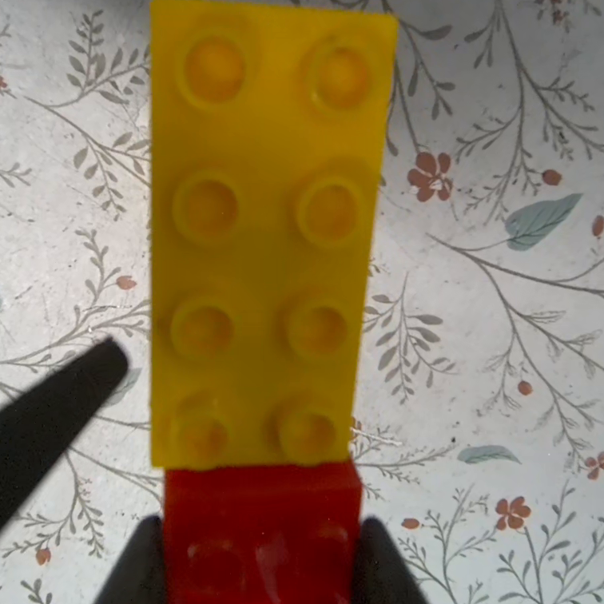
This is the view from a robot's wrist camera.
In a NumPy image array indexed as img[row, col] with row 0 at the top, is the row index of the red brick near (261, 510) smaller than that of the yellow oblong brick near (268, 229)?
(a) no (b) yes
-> a
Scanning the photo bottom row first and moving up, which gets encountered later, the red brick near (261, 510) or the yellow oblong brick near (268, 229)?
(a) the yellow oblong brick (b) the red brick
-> a
